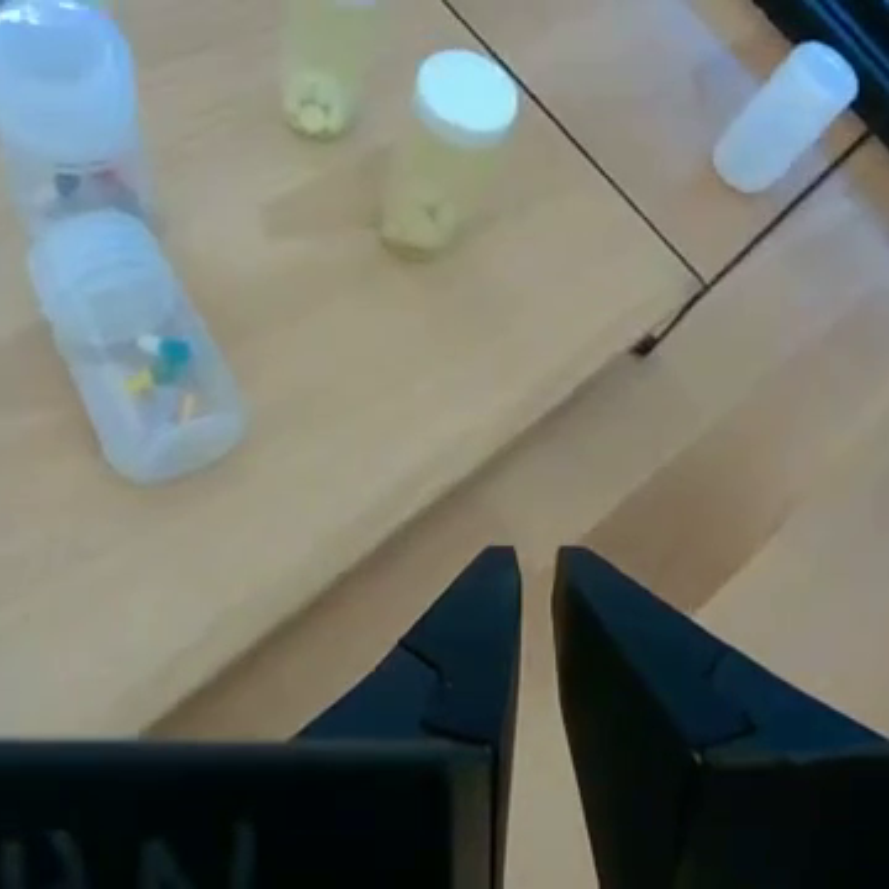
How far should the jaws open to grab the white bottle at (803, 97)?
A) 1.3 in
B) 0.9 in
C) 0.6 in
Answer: A)
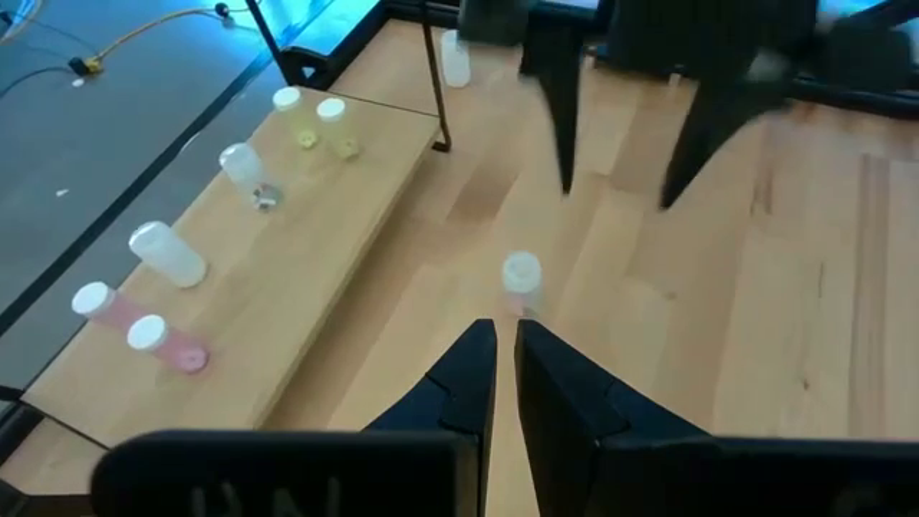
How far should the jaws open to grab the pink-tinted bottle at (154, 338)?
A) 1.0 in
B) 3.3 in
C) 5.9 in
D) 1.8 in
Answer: A)
